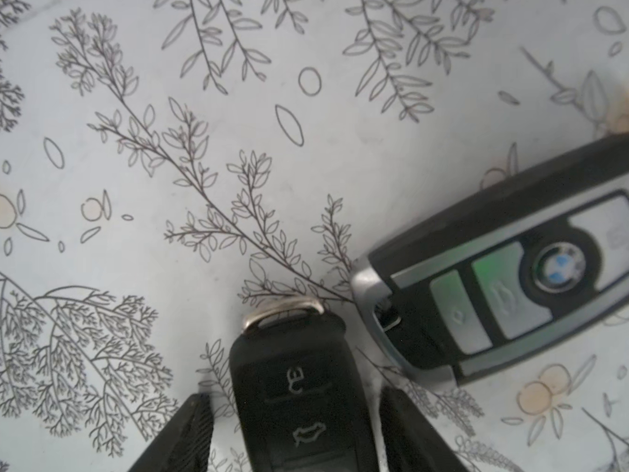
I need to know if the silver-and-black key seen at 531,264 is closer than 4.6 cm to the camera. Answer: No
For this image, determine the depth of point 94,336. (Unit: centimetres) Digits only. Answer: 9.0
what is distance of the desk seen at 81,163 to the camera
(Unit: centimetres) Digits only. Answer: 8.0
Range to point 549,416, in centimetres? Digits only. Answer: 10.5
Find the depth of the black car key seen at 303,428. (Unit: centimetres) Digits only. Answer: 8.1
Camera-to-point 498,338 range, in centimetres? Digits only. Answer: 8.0
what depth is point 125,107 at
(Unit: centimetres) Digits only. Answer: 7.8
